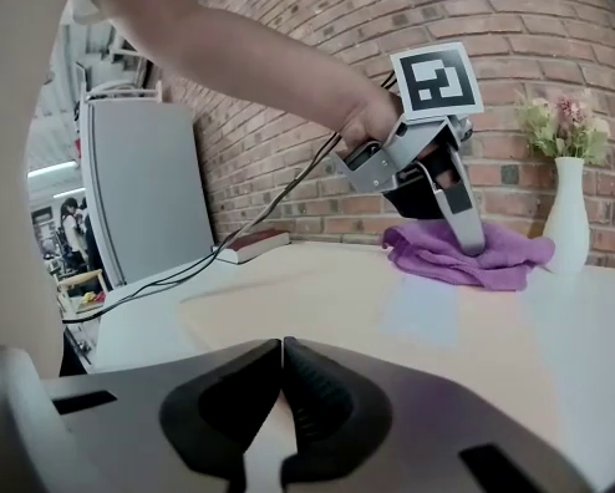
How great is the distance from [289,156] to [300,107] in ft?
1.57

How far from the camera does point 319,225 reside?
632 millimetres

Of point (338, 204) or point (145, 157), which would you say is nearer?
point (338, 204)

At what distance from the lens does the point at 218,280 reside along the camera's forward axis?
0.40m

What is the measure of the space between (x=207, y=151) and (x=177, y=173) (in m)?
0.23

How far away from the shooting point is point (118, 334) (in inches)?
8.31

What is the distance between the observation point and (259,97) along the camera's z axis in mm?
162

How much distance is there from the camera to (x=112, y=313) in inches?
10.64

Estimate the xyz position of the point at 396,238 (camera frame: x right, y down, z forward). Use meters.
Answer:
(0.107, -0.009, 0.220)

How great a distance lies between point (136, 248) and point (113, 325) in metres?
0.61

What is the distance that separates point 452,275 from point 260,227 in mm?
742

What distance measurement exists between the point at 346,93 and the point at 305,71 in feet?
0.14

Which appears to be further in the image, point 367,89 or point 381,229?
point 381,229

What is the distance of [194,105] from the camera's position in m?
0.87

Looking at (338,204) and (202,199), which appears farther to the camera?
(202,199)

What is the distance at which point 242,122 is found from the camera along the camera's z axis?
69.5cm

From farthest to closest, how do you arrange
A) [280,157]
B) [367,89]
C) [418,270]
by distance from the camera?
[280,157], [418,270], [367,89]

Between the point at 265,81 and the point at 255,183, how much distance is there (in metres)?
0.65

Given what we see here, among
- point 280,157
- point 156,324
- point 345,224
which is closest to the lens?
point 156,324

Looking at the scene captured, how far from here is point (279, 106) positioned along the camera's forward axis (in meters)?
0.17

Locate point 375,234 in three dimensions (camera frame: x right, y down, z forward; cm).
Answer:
(19.3, -3.3, 52.8)

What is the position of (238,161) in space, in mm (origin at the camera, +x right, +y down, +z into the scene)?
(-309, -396, 780)

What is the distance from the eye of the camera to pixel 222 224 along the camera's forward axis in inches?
39.85
